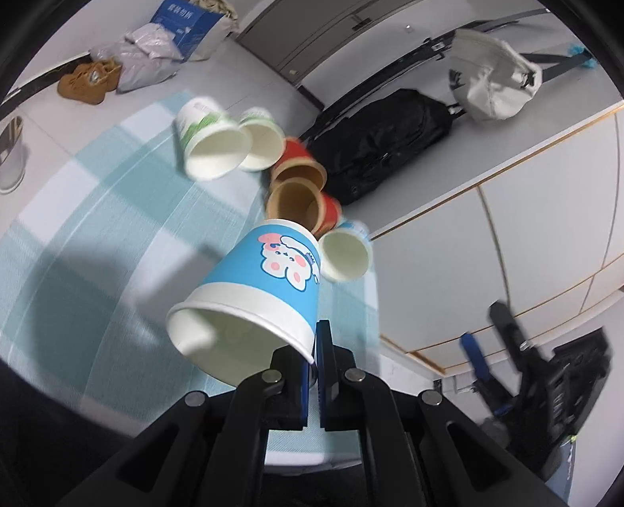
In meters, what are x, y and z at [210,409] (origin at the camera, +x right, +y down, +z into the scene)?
(-0.033, 0.049, 0.062)

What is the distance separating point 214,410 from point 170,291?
12.8 cm

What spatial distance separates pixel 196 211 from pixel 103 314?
0.130 m

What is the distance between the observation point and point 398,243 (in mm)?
564

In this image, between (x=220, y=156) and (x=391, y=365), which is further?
(x=391, y=365)

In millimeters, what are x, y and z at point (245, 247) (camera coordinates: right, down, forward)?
(-33, -3, 118)

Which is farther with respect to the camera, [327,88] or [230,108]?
[327,88]

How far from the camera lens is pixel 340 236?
0.300 meters

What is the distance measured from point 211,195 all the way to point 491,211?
0.561m

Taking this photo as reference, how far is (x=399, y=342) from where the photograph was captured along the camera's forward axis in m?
0.996

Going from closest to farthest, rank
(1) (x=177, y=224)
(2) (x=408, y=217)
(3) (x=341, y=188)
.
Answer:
(1) (x=177, y=224), (2) (x=408, y=217), (3) (x=341, y=188)

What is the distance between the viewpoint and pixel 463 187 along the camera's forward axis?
0.421m

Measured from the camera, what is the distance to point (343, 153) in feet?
1.891

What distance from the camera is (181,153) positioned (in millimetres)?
225

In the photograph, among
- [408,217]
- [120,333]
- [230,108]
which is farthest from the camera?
[230,108]

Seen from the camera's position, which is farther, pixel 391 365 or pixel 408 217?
pixel 391 365

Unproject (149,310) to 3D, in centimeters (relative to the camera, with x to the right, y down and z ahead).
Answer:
(-11.6, 3.9, 14.3)

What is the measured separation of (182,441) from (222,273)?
6.9cm

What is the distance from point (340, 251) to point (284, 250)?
20.2 cm

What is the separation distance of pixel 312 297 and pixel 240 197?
7.65 inches

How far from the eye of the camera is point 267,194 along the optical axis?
1.015ft

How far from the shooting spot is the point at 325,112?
206.7 cm

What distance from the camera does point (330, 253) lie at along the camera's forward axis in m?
0.328
